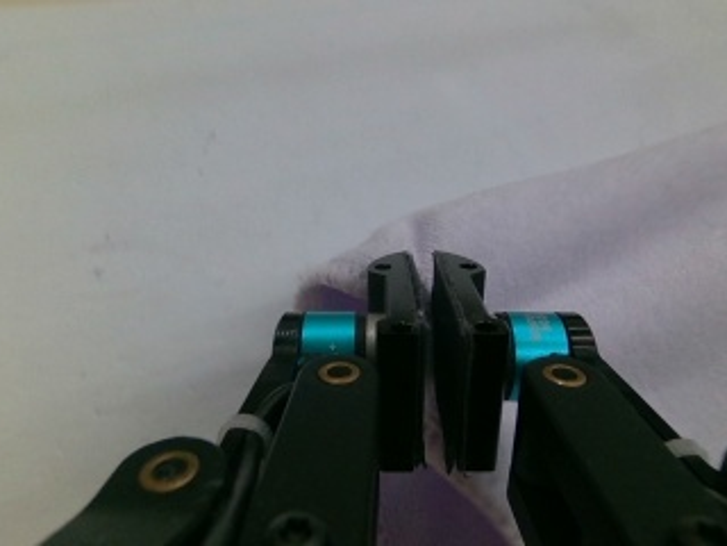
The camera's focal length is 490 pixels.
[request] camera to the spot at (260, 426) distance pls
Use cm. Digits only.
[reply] 7.1
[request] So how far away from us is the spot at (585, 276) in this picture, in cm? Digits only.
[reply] 16.7
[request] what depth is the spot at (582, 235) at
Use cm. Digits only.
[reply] 17.3
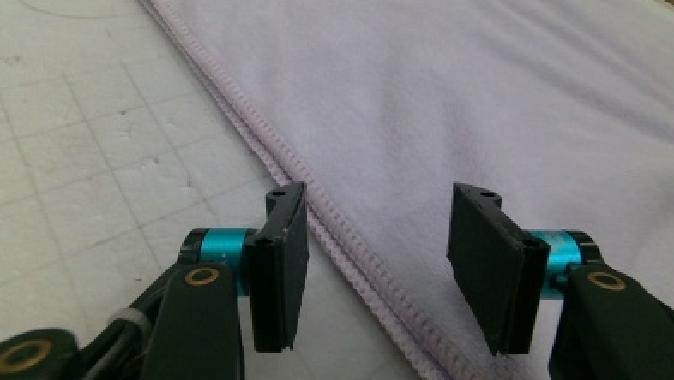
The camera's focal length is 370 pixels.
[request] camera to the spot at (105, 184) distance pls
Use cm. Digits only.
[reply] 11.6
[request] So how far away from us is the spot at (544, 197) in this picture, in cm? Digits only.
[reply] 15.7
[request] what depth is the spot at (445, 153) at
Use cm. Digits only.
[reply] 15.5
